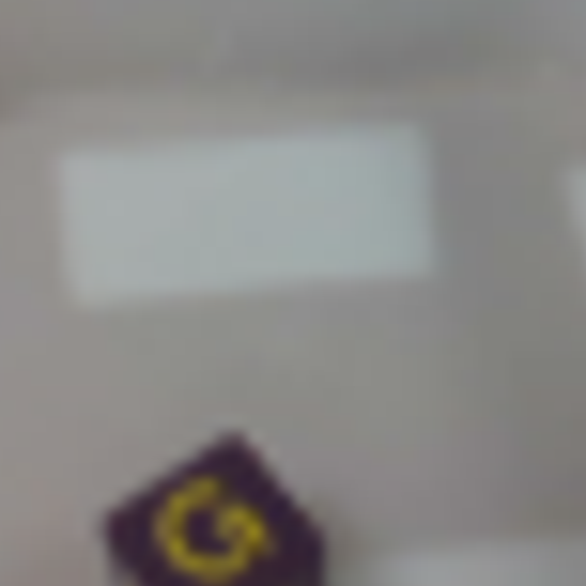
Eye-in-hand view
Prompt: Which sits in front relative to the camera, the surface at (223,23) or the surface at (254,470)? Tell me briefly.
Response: The surface at (254,470) is nearer.

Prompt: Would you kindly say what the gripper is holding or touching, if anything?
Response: No gripper can be seen in the photo, so nothing is visibly being held or touched.

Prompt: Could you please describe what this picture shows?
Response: A blurry view of a greyish surface with a pale rectangular patch and, at the bottom edge, a dark purple angular object bearing a yellow curled mark.

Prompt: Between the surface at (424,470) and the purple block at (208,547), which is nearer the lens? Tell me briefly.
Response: The purple block at (208,547) is closer to the camera.

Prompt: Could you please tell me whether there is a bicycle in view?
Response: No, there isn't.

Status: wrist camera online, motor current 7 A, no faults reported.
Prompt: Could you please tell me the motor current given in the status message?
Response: 7 A

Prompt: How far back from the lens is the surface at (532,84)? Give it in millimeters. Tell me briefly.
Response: 450 millimeters.

